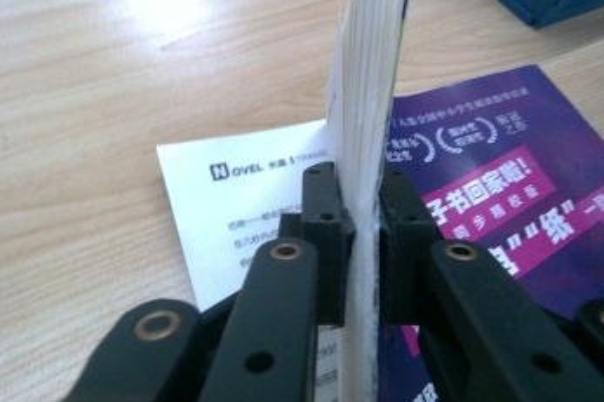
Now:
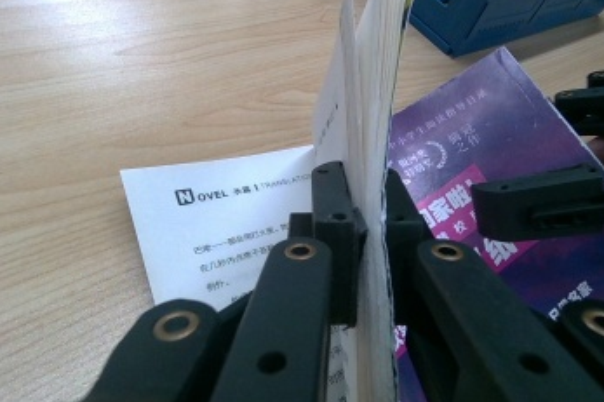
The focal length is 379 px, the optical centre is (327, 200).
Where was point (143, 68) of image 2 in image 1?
[188, 63]
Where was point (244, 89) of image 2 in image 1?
[292, 81]
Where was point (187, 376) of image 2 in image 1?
on the gripper
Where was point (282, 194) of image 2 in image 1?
hidden
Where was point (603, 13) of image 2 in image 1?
out of view
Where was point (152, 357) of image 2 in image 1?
on the gripper
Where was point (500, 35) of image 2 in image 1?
out of view
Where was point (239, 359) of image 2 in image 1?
on the gripper
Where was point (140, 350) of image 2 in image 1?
on the gripper
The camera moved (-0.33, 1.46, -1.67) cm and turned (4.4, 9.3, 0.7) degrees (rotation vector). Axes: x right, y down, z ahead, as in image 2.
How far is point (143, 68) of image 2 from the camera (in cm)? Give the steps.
Same point in image 1: (188, 63)
Lens distortion: small
Without the rotation = (188, 63) rotated by (-4.4, -9.3, -0.7) degrees = (116, 88)
Parallax in x = 116 - 143 = -27 px
Pixels from centre = 116 - 327 = -211 px
Depth = (focal length * move right - pixels from centre * move ahead) / parallax = (379 * (-0.33) - (-211) * (-1.67)) / (-27) = (-125.07 - 352.37) / (-27) = -477.44 / (-27) = 17.7 cm
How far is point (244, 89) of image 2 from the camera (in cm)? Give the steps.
Same point in image 1: (292, 81)
Lens distortion: small
Without the rotation = (292, 81) rotated by (-4.4, -9.3, -0.7) degrees = (229, 110)
Parallax in y = 110 - 89 = 21 px
Pixels from centre = 110 - 200 = -90 px
Depth = (focal length * move down - pixels from centre * move ahead) / parallax = (379 * 1.46 - (-90) * (-1.67)) / 21 = (553.34 - 150.3) / 21 = 403.04 / 21 = 19.2 cm
